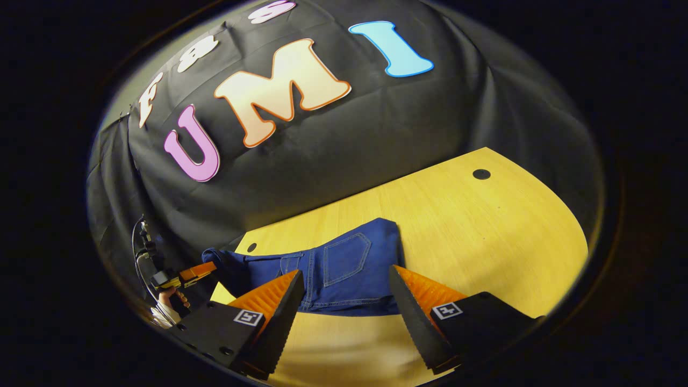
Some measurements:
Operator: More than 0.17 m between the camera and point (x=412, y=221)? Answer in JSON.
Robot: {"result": true}
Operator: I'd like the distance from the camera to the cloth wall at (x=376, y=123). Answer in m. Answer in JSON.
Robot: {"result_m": 0.453}
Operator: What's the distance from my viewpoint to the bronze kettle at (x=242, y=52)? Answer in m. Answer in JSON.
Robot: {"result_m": null}
